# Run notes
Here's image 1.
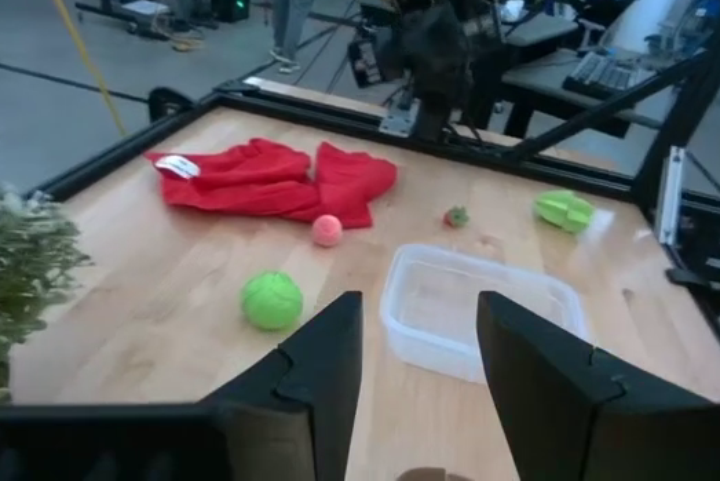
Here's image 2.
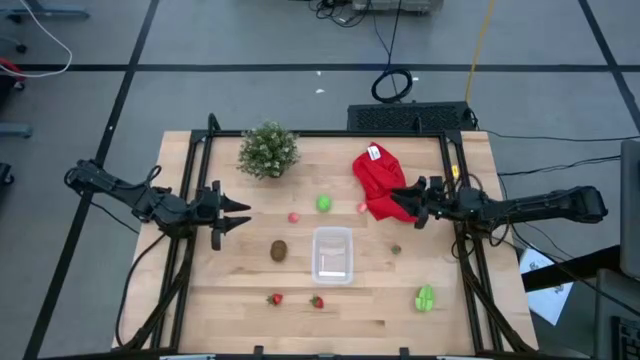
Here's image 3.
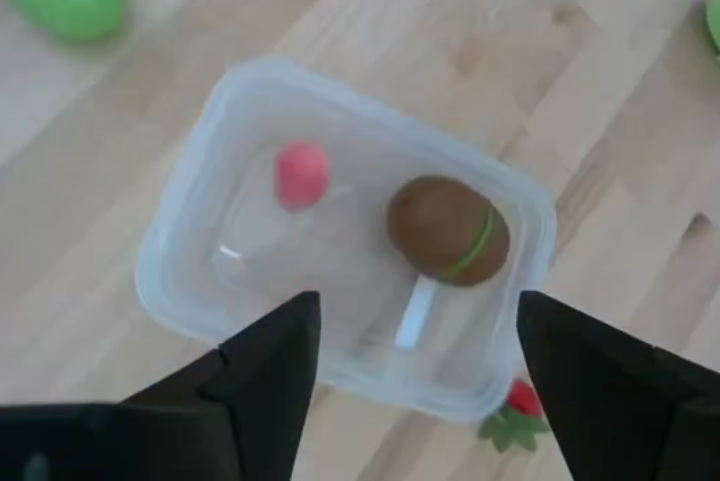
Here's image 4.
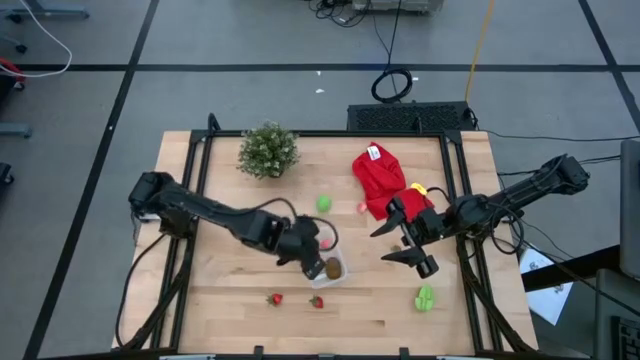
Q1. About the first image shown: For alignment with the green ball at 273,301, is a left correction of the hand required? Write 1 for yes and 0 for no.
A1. 1

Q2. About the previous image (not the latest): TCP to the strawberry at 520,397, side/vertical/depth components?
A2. I'd say 0.065 meters right, 0.110 meters down and 0.103 meters forward.

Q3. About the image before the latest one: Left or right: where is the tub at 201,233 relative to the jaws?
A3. Left, I think.

